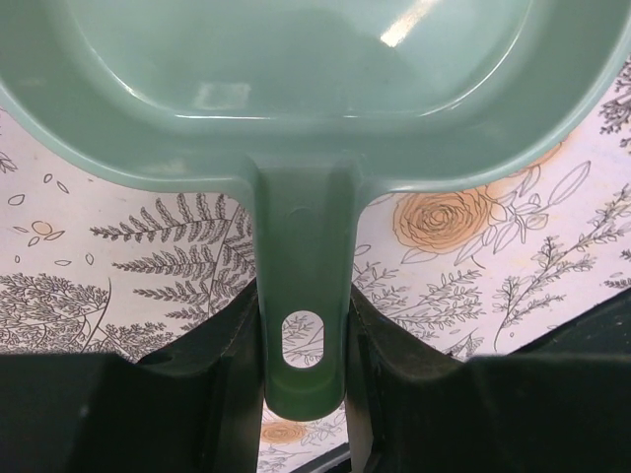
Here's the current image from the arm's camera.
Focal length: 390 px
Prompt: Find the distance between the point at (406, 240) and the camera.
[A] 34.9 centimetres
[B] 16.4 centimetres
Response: [B] 16.4 centimetres

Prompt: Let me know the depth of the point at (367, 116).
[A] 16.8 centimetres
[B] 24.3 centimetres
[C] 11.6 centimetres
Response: [C] 11.6 centimetres

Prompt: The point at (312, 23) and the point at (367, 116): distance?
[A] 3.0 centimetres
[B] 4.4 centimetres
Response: [A] 3.0 centimetres

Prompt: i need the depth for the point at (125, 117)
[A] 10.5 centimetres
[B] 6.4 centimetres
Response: [A] 10.5 centimetres

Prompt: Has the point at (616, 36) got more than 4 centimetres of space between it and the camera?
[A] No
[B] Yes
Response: [B] Yes

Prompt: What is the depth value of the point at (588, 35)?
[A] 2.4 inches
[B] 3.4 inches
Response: [B] 3.4 inches

